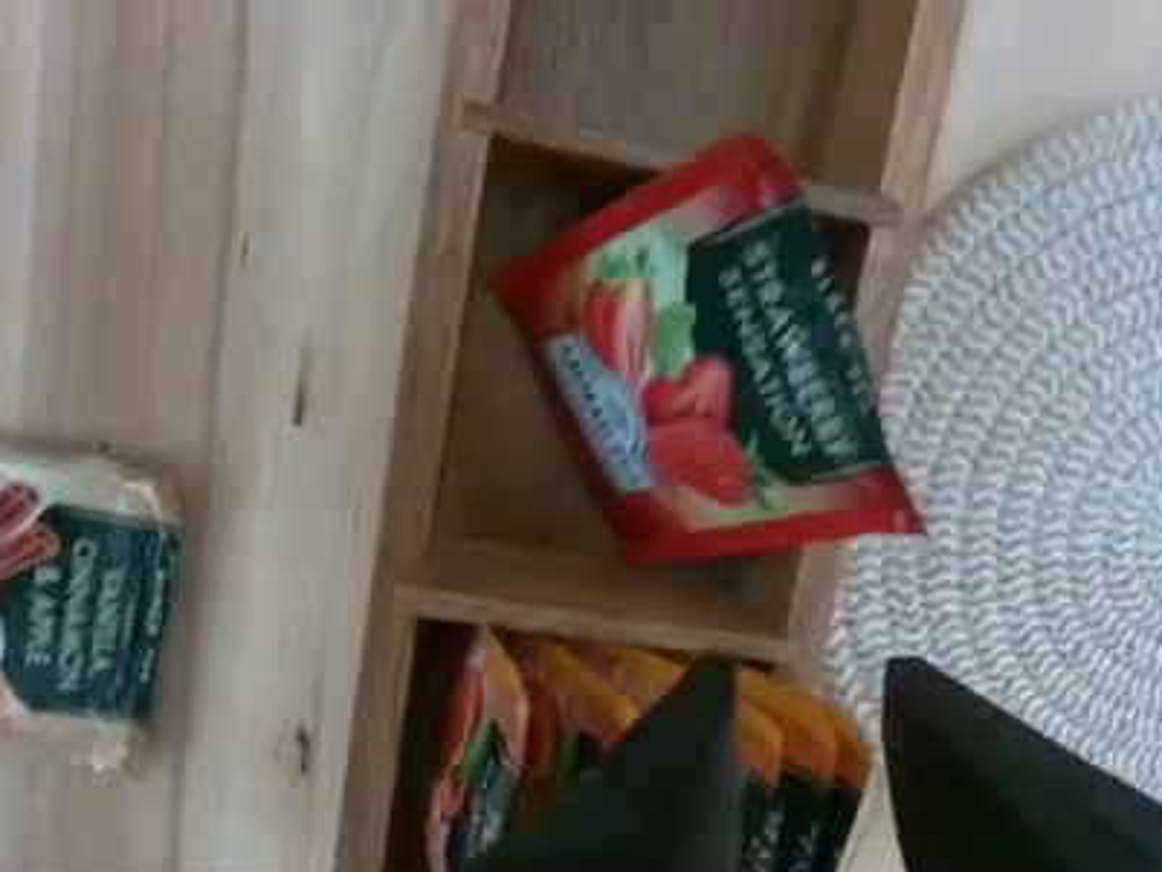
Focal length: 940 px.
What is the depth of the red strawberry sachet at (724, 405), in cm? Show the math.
True size ≈ 6.5 cm
Opposite edges: (627, 192), (790, 548)
Size in pixels = √((790 - 627)² + (548 - 192)²) = 392 px
Distance = focal length · true size / size in pixels = 940 · 6.5 / 392 = 15.6 cm
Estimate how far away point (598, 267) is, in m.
0.162
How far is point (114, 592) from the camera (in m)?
0.186
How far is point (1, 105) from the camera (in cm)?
17.0
